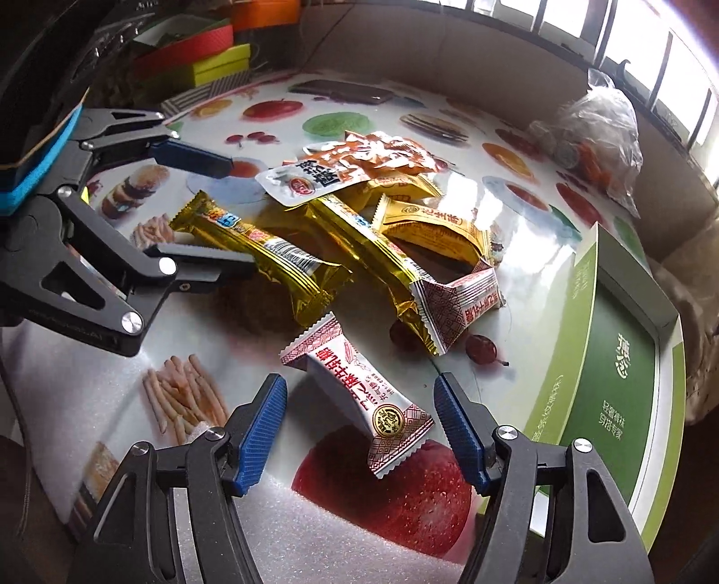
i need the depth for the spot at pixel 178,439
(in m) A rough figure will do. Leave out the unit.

0.10

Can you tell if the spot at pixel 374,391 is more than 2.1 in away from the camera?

yes

